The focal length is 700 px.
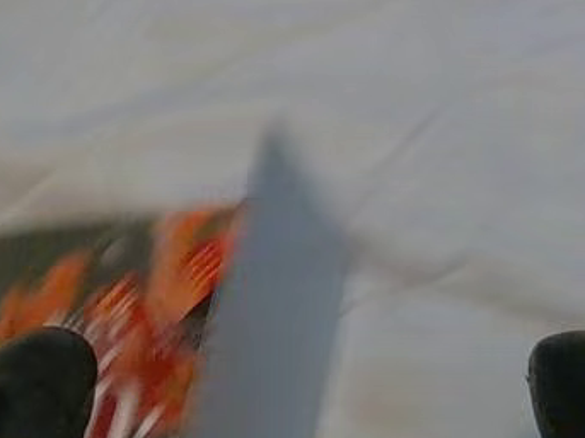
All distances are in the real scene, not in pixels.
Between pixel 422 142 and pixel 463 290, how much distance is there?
50 millimetres

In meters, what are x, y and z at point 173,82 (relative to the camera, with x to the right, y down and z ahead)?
(-0.044, -0.050, 0.263)

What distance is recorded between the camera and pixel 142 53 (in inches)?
10.93

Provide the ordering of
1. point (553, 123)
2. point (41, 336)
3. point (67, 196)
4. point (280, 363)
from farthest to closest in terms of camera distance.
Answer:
point (67, 196)
point (553, 123)
point (280, 363)
point (41, 336)

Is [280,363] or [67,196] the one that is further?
[67,196]

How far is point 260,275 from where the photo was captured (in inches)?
6.17

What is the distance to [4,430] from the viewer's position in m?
0.068

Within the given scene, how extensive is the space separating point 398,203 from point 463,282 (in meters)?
0.031

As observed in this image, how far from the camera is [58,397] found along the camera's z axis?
84mm

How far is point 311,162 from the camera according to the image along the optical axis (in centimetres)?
22.3

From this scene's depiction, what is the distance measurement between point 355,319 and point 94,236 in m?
0.094

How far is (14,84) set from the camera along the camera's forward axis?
29.9 centimetres

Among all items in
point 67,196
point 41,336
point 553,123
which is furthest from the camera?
point 67,196

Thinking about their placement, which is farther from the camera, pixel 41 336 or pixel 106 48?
pixel 106 48

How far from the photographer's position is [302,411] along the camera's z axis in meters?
0.175

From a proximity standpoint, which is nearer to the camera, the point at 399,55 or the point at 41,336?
the point at 41,336

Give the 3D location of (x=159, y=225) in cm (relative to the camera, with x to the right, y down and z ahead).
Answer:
(-4.2, 0.3, 22.0)

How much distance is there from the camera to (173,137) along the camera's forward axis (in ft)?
0.815

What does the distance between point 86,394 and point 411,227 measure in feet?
0.414

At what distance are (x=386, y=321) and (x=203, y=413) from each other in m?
0.072

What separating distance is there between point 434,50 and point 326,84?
3.5 centimetres

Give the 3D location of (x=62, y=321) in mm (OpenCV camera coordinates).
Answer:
(-72, 32, 213)

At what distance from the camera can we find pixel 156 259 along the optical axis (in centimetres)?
21.1
